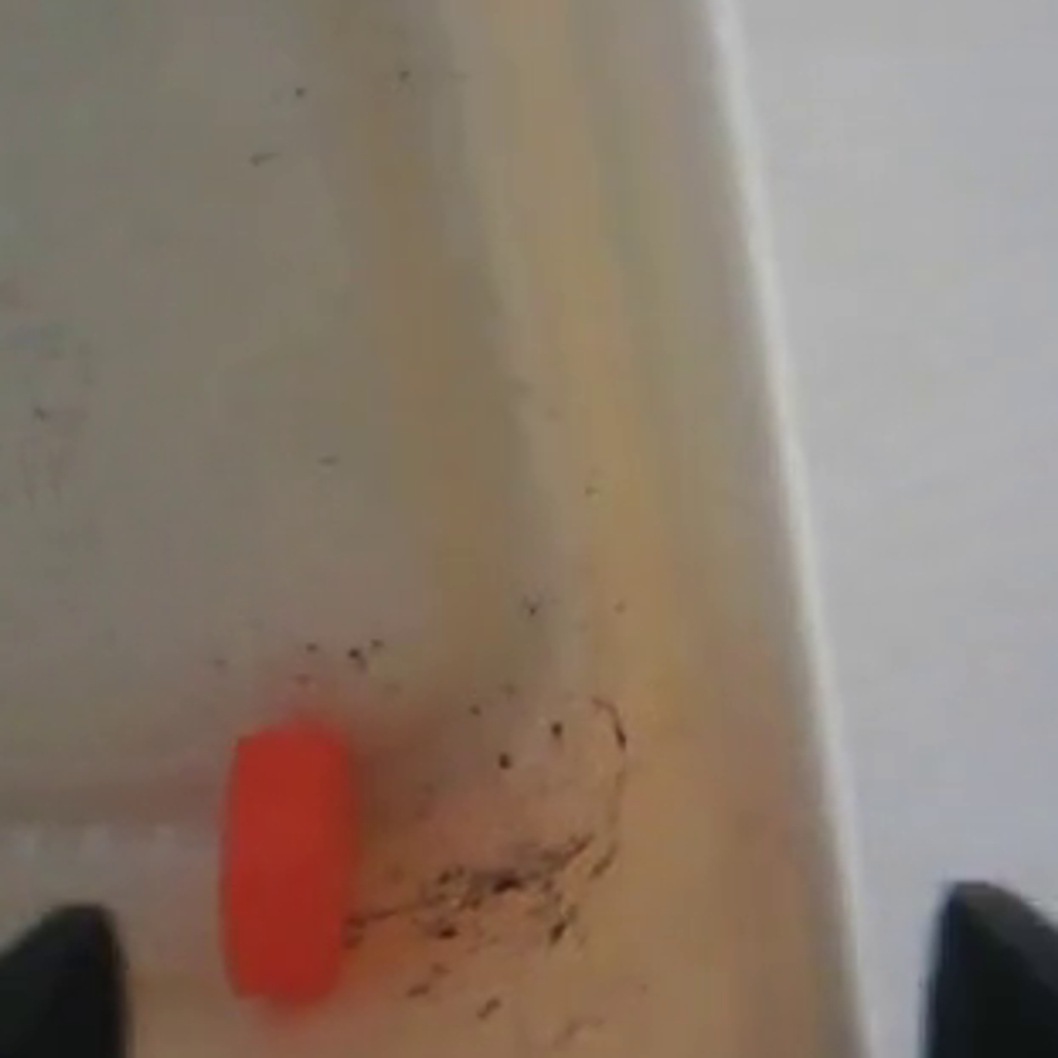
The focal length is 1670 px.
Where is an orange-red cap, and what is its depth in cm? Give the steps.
Position in the image: (290, 858)
Edge pixels: (272, 1000), (303, 720)
Size in pixels = sqrt((303 - 272)**2 + (1000 - 720)**2) = 282 px
Real size ~ 3.9 cm
Distance = focal length * real size / size in pixels = 1670 * 3.9 / 282 = 23.1 cm
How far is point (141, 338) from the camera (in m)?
0.210
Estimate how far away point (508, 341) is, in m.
0.212
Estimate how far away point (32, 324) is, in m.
0.211
